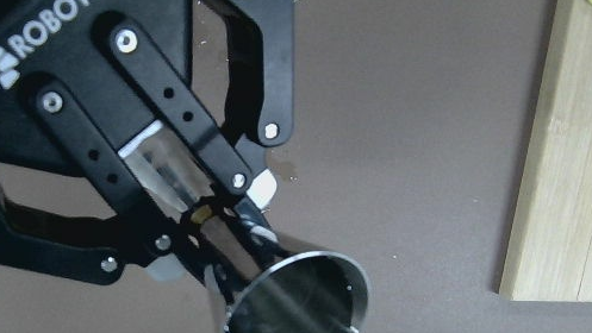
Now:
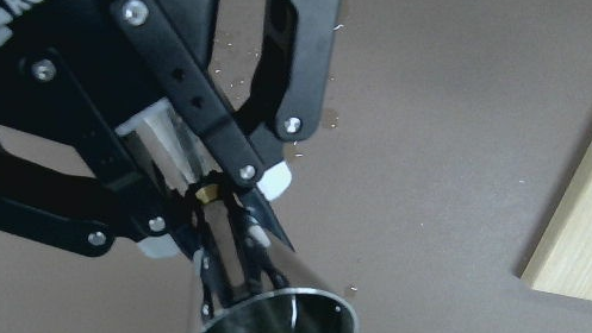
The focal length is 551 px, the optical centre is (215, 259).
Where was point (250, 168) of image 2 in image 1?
[240, 176]
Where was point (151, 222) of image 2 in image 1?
[158, 242]
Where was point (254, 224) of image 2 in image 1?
[254, 225]
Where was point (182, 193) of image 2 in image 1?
[177, 220]
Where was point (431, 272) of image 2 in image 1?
[415, 302]
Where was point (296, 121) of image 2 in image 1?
[273, 127]
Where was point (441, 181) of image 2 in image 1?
[403, 212]
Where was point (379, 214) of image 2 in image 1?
[353, 254]
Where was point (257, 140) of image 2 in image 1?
[242, 151]
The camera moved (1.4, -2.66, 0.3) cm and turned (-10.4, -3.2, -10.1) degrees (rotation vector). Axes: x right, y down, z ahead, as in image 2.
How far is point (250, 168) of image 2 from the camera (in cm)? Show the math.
Same point in image 1: (240, 176)
Lens distortion: small
With the camera's turn undone = (240, 176) rotated by (10.4, 3.2, 10.1) degrees = (297, 78)
Shift in y = 78 − 168 = -90 px
Pixels from centre = 78 − 259 = -181 px
Depth = (focal length × move down − pixels from centre × move ahead) / shift = (551 × (-2.66) − (-181) × 0.3) / (-90) = (-1465.66 − (-54.3)) / (-90) = -1411.36 / (-90) = 15.7 cm
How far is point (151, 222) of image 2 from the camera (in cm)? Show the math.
Same point in image 1: (158, 242)
Lens distortion: small
With the camera's turn undone = (158, 242) rotated by (10.4, 3.2, 10.1) degrees = (201, 134)
Shift in y = 134 − 222 = -88 px
Pixels from centre = 134 − 259 = -125 px
Depth = (focal length × move down − pixels from centre × move ahead) / shift = (551 × (-2.66) − (-125) × 0.3) / (-88) = (-1465.66 − (-37.5)) / (-88) = -1428.16 / (-88) = 16.2 cm
